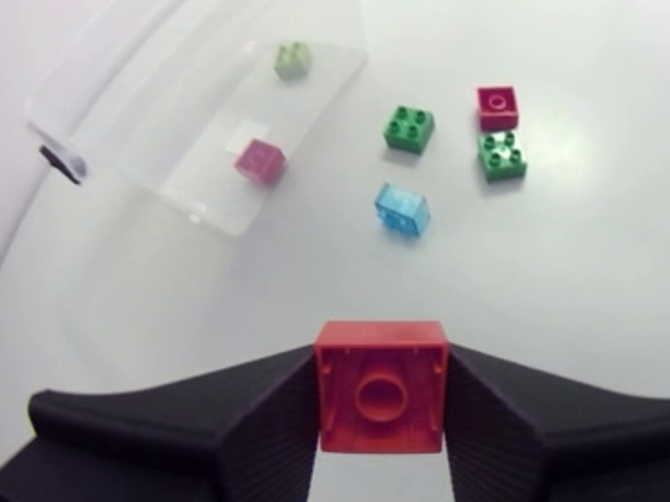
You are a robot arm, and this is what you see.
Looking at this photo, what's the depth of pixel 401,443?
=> 9.4 cm.
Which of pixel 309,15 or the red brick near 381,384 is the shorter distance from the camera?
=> The red brick near 381,384.
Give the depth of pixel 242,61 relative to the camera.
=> 24.7 cm.
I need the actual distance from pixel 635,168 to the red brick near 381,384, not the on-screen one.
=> 29.3 cm.
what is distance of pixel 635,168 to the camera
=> 25.3 cm.
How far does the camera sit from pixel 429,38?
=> 36.4 cm.
